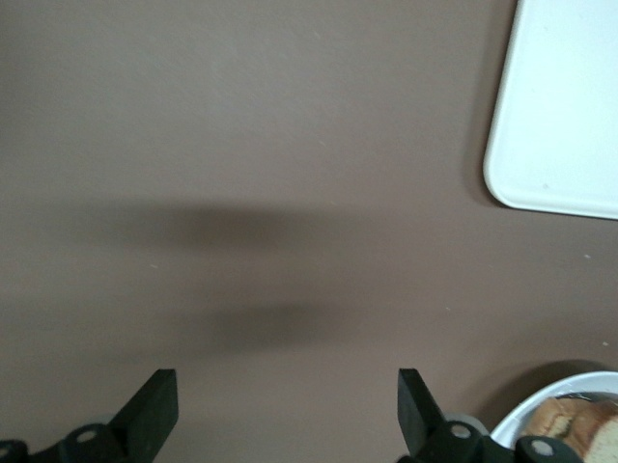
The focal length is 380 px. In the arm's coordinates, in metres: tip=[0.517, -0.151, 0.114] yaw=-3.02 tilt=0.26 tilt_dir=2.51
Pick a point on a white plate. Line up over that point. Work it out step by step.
White plate: at (597, 381)
Spot straight below the gripper: (267, 280)
Error right in the picture ≈ 0.277 m
Error up in the picture ≈ -0.108 m
Picture right, in the arm's axes = (cos(yaw), sin(yaw)) = (cos(-3.02), sin(-3.02)) = (-0.993, -0.121)
Picture up, in the arm's axes = (-sin(yaw), cos(yaw)) = (0.121, -0.993)
Move = error right × picture right + error up × picture up = 0.277 × (-0.993, -0.121) + (-0.108) × (0.121, -0.993) = (-0.288, 0.074) m
Goal = tip + move = (0.517, -0.151) + (-0.288, 0.074) = (0.229, -0.077) m
Length of the move = √((-0.288)² + 0.074²) = 0.297 m
Lined up before moving (within 0.02 m)? 0.297 ≥ 0.02, so no
